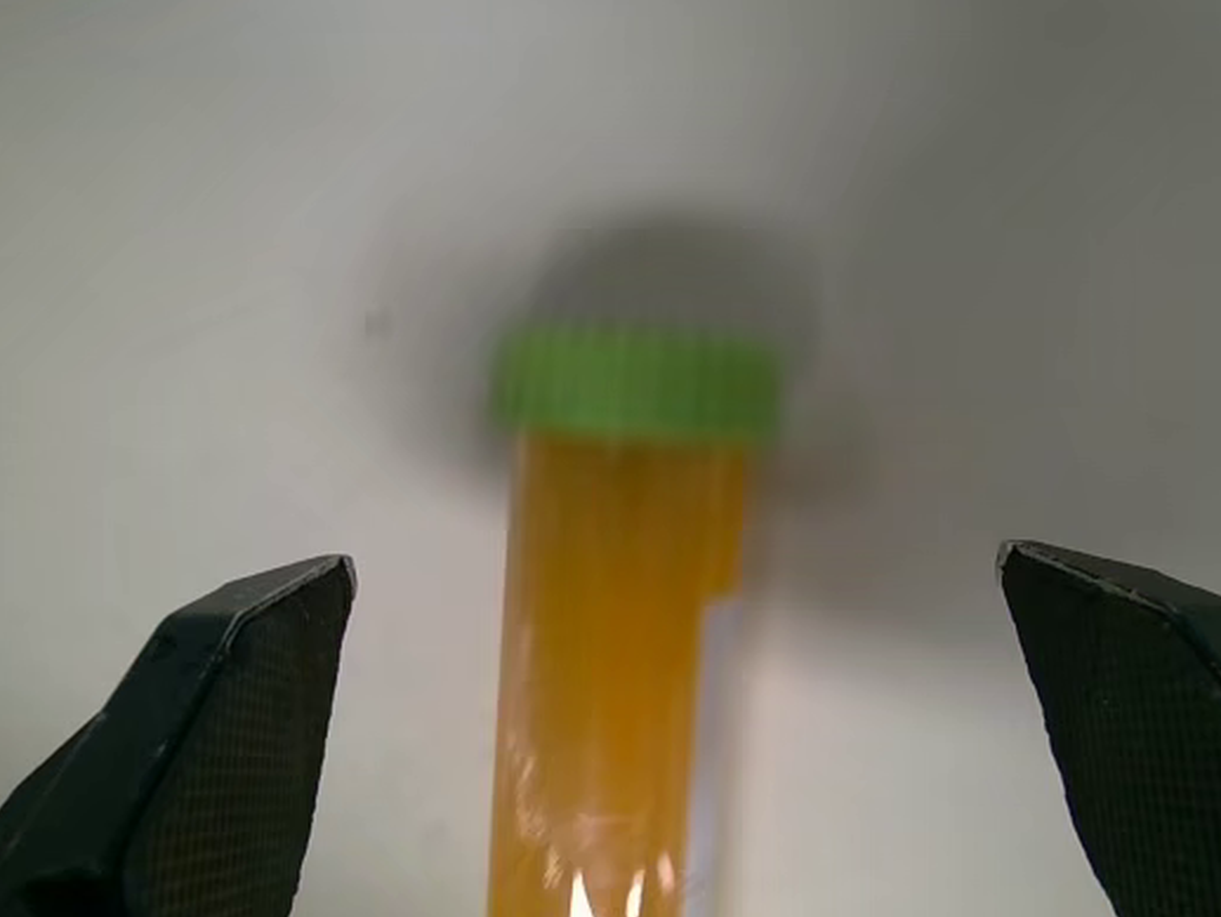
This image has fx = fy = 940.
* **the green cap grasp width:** 1.3 cm
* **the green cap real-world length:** 4.0 cm
